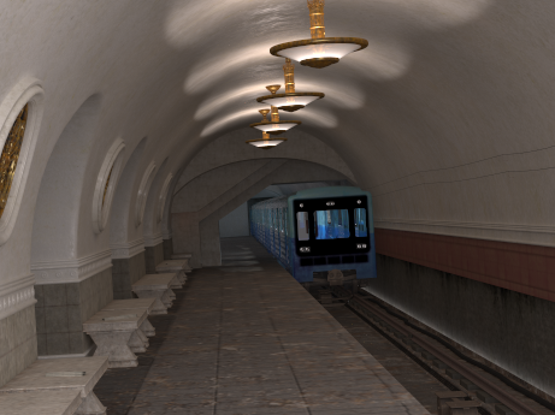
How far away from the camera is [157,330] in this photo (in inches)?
601

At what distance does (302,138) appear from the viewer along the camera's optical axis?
30.3 meters

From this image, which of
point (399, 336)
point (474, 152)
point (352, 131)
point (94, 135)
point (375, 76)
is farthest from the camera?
point (352, 131)

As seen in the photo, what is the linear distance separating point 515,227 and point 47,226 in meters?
6.59

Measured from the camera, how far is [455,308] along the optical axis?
19.6 metres

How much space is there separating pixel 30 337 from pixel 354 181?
874 inches

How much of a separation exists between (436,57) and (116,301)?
536 cm

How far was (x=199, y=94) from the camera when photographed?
17.6 metres

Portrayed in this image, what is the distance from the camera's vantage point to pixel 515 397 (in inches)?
515

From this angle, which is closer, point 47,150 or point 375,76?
point 47,150

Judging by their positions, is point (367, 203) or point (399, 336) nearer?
point (399, 336)

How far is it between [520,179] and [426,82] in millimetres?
2186

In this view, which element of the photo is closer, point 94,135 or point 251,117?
point 94,135

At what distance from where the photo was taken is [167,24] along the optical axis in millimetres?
10455

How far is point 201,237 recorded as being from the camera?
107 ft

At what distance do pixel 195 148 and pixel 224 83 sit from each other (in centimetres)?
969

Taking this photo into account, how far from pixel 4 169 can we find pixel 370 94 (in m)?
12.5

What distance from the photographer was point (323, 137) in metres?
29.3

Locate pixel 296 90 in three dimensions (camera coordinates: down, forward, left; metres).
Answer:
(-2.34, 21.54, -0.38)

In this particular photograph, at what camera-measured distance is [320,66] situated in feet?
36.0

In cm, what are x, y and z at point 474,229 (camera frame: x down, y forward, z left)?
(34, 1720, -311)

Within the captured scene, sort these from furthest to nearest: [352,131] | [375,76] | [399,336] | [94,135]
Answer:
[352,131] → [399,336] → [375,76] → [94,135]

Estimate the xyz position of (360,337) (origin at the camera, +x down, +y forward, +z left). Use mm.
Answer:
(2700, 22367, -1710)
